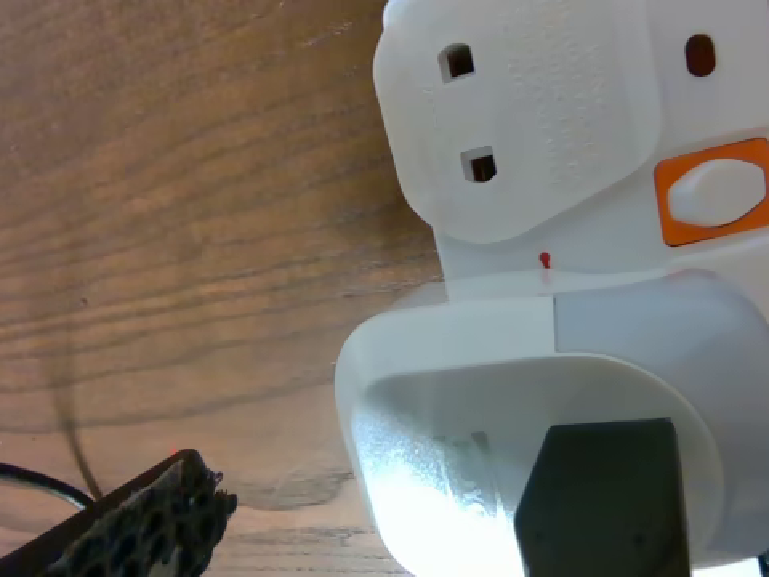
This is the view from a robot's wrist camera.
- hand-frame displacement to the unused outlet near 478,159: 0.5 cm to the right / 5.2 cm up / 2.9 cm forward
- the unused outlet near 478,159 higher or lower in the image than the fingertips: higher
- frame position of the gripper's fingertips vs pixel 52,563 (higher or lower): higher
